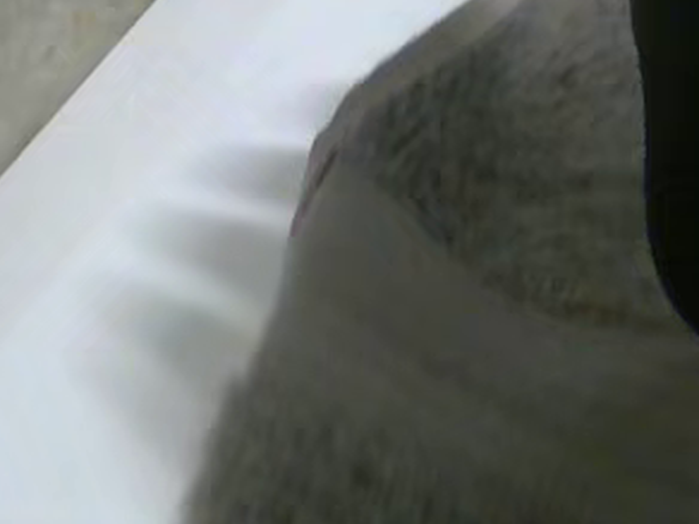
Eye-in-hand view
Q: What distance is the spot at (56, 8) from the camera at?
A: approximately 18.0 in
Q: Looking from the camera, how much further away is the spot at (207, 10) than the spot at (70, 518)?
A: approximately 7.4 in
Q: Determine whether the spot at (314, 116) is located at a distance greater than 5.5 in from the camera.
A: yes
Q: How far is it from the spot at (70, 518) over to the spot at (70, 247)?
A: approximately 5.1 in
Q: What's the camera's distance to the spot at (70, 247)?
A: approximately 12.5 in
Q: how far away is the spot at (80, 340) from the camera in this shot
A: approximately 10.3 in
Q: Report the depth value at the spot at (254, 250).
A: approximately 9.1 in
